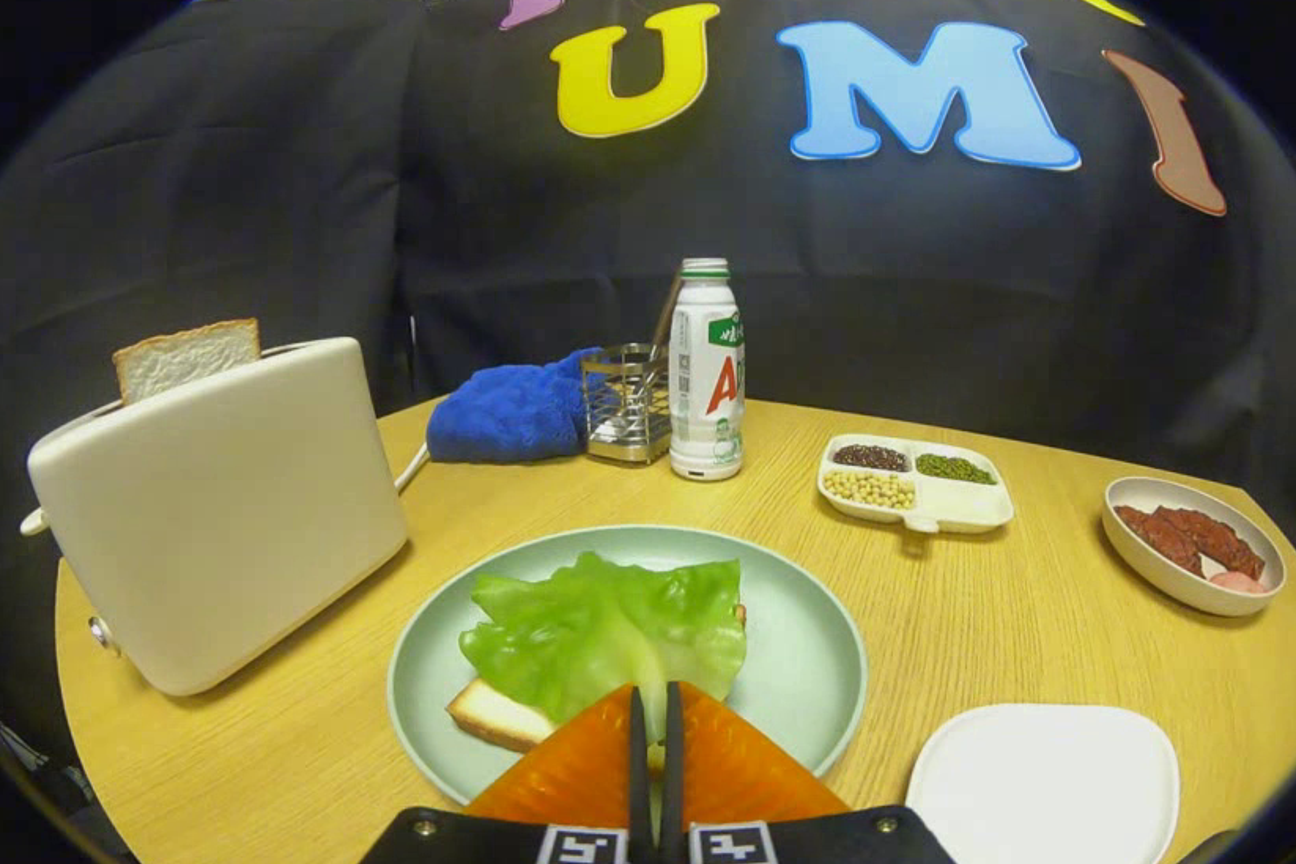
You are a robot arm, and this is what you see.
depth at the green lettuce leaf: 178 mm
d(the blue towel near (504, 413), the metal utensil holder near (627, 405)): 114 mm
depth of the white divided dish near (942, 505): 346 mm
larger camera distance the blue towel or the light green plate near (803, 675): the blue towel
